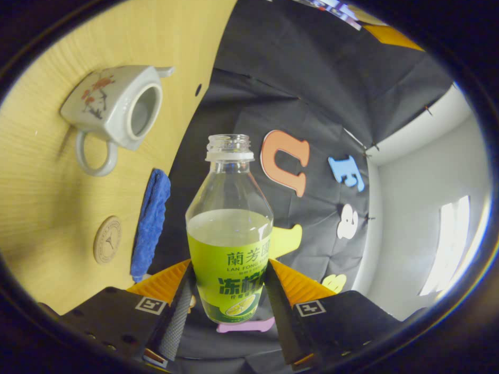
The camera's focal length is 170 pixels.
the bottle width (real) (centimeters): 5.4
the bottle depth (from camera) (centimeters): 10.2
